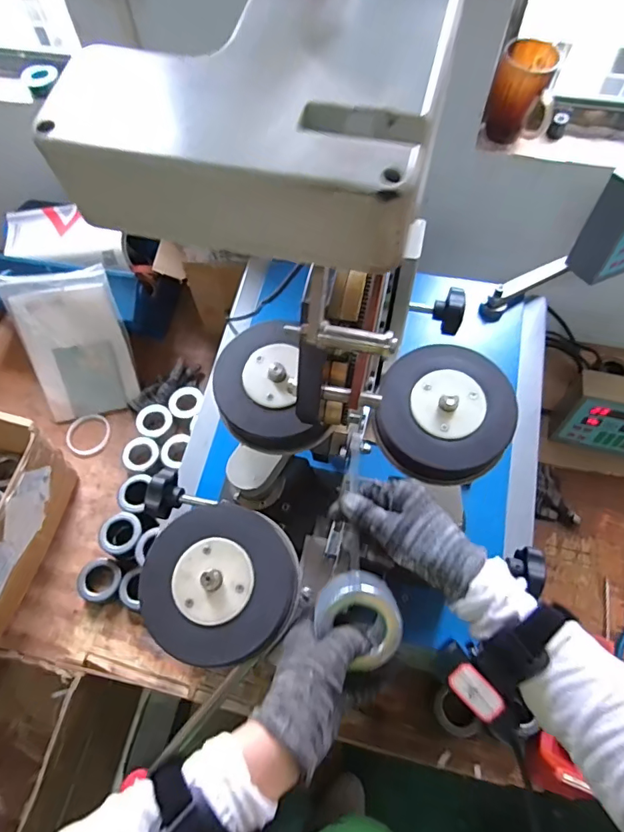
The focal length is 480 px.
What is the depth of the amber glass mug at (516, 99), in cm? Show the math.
Edge pixels: (529, 38), (508, 145)
Real size ≈ 16.7 cm
Size in the image = √((529 − 508)² + (145 − 38)²) = 109 px
Depth = focal length × real size / size in the image = 480 × 16.7 / 109 = 73.5 cm
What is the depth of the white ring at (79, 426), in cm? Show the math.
Edge pixels: (65, 436), (110, 436)
Real size ≈ 8.8 cm
Size in the image = 110 − 65 = 45 px
Depth = focal length × real size / size in the image = 480 × 8.8 / 45 = 93.9 cm
